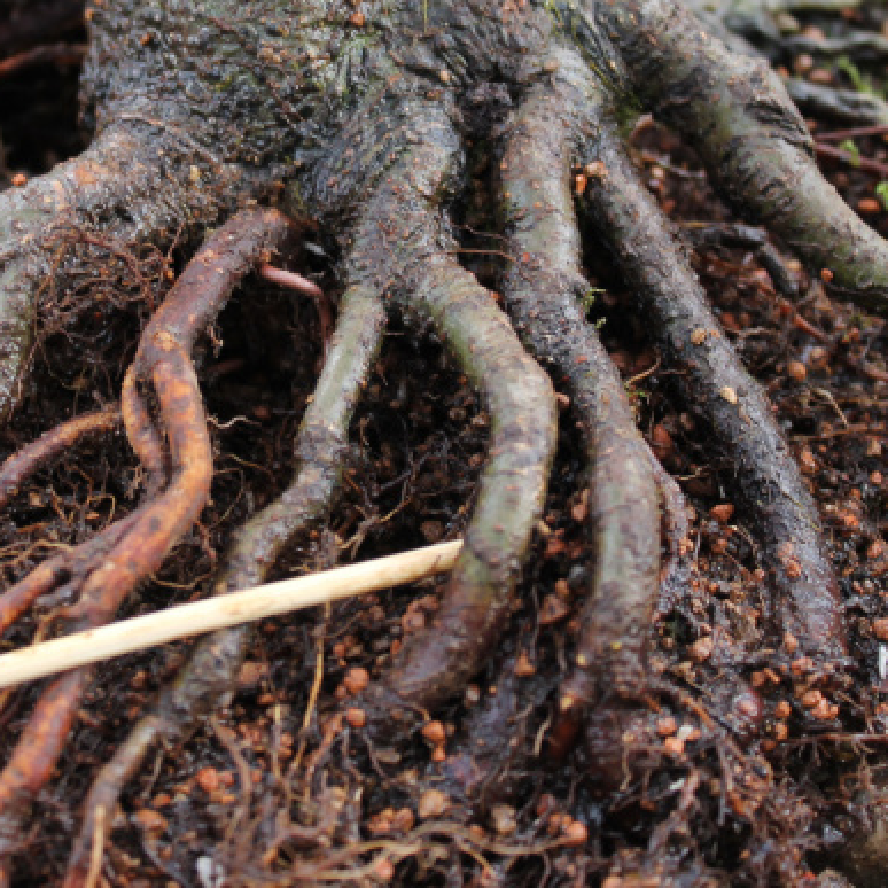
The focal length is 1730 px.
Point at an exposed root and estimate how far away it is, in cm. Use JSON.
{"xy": [595, 421], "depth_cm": 18.4}
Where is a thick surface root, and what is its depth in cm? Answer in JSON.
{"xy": [818, 212], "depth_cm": 20.6}
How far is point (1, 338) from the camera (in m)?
0.195
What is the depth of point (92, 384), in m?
0.202
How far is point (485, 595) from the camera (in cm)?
17.4
